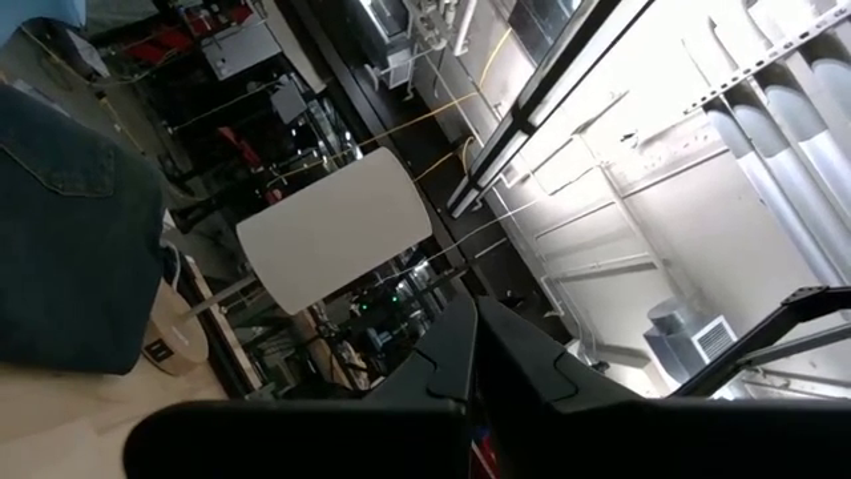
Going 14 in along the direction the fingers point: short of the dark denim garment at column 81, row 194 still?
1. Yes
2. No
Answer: 2.
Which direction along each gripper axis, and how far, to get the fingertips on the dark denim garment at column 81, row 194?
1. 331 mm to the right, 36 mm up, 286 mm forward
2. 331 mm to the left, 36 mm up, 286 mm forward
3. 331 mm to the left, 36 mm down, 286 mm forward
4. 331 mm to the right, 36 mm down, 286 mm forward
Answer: 3.
